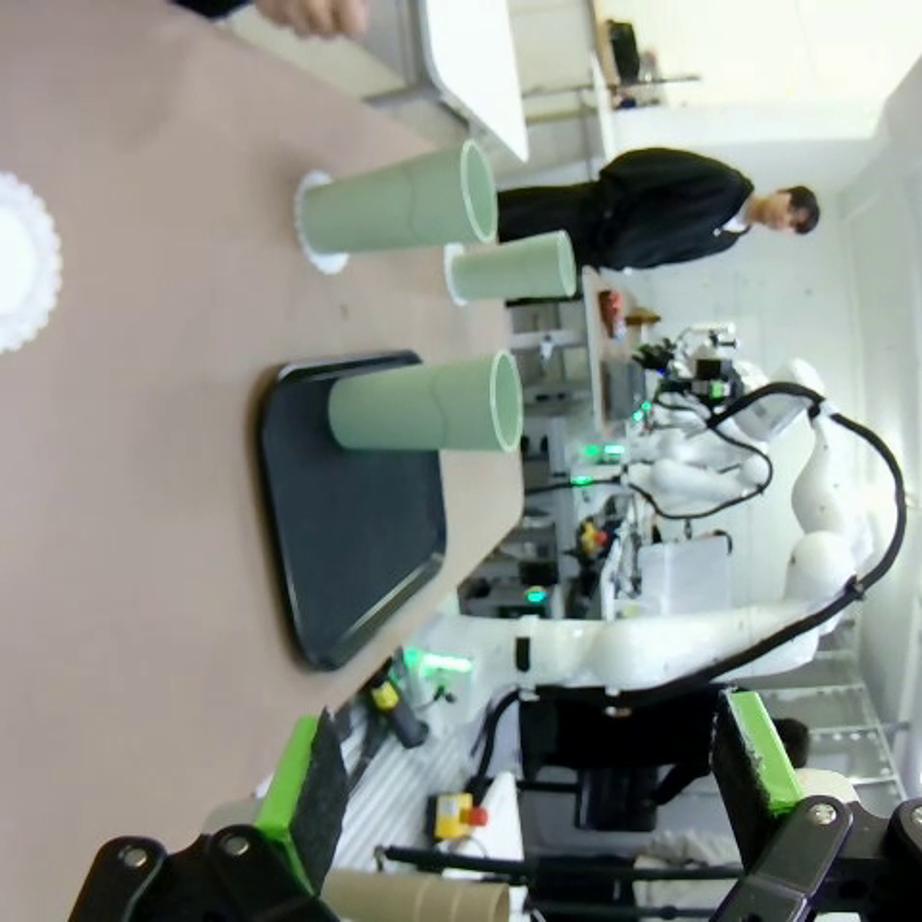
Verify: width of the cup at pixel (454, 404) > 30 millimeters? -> Yes
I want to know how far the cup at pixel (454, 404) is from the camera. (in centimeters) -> Approximately 57.1 centimeters.
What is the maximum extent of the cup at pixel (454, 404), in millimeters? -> That's around 175 millimeters.
